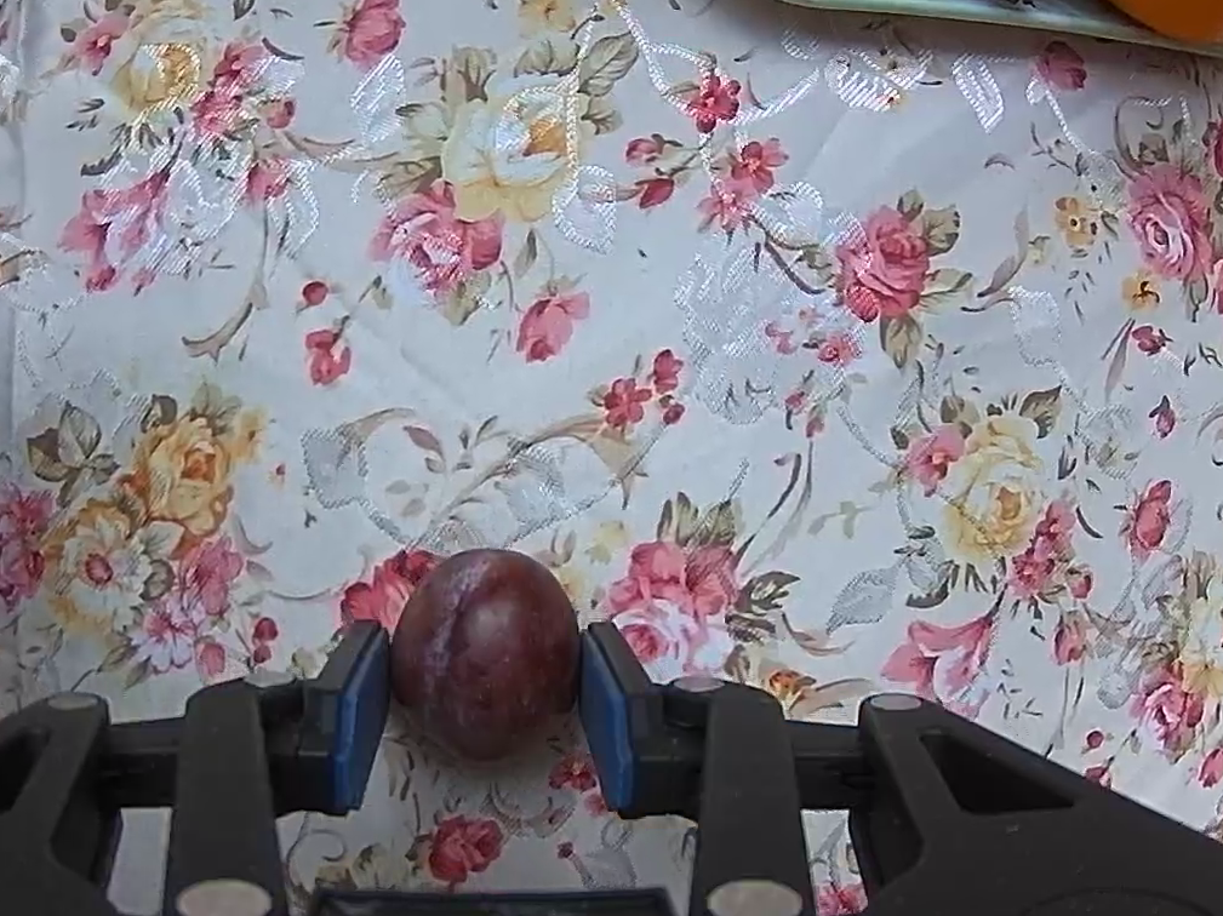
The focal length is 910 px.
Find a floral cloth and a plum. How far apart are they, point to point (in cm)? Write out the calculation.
Floral cloth: at (272, 80), depth: about 16.6 cm
Plum: at (486, 637), depth: about 12.6 cm
Gap across the image: about 10.7 cm
Depth gap = 16.6 - 12.6 = 4.0 cm
Distance = sqrt(gap across the image^2 + depth gap^2) = sqrt(10.7^2 + 4.0^2) = 11.4 cm
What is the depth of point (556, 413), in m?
0.167
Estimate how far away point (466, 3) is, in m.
0.165
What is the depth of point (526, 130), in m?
0.166
